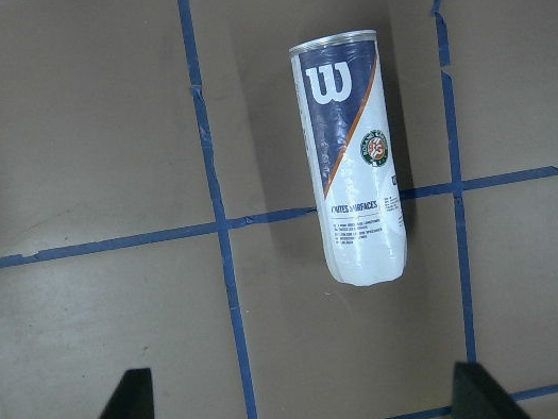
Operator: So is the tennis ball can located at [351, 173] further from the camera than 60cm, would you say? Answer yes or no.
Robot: No
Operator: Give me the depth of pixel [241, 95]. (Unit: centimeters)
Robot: 45.8
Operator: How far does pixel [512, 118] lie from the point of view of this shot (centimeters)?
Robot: 49.1
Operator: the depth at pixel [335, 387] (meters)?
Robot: 0.519
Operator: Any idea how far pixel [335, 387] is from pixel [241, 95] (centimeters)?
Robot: 31.3
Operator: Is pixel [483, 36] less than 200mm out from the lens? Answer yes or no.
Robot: No
